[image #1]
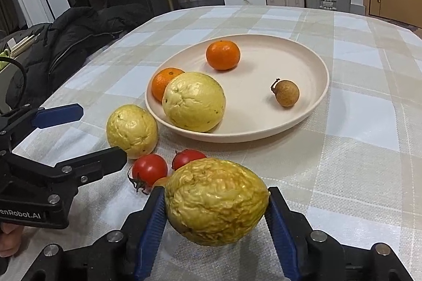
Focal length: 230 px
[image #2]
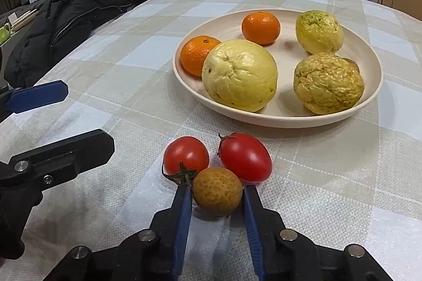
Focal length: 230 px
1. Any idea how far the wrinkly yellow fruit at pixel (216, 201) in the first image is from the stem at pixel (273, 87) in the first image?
~153 millimeters
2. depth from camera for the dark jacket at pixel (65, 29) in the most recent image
Its depth is about 537 millimeters.
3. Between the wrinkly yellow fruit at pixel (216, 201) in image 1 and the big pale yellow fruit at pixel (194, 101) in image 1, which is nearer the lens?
Should be the wrinkly yellow fruit.
